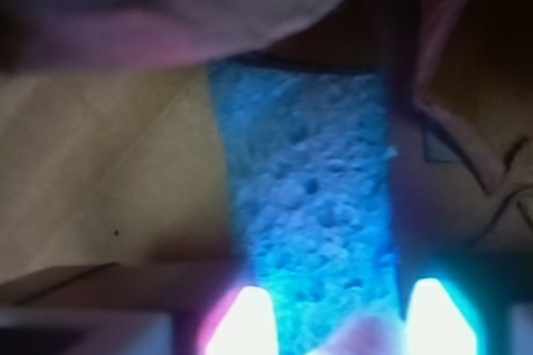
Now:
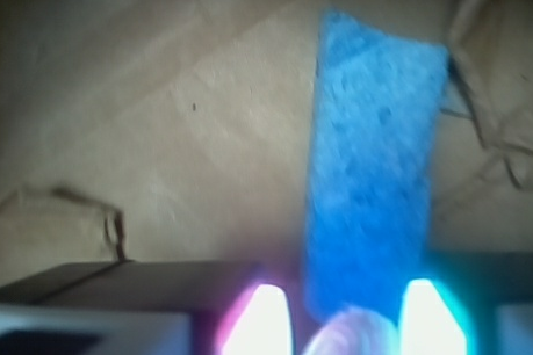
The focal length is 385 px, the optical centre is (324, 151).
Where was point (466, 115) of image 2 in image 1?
[457, 160]
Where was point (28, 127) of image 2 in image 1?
out of view
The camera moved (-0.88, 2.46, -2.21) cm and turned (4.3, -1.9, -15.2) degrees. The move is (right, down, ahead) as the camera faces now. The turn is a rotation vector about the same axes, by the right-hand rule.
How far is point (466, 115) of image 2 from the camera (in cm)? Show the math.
Same point in image 1: (457, 160)
Lens distortion: small
With the camera's turn undone = (457, 160) rotated by (-4.3, 1.9, 15.2) degrees = (461, 226)
Parallax in y = 226 - 115 = 111 px
Pixels from centre = 226 - 151 = 75 px
Depth = (focal length * move down - pixels from centre * move ahead) / parallax = (385 * 2.46 - 75 * (-2.21)) / 111 = (947.1 - (-165.75)) / 111 = 1112.85 / 111 = 10.0 cm
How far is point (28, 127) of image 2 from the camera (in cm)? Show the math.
Same point in image 1: out of view, so can't triangulate
Depth by eye ≈ 9.9 cm
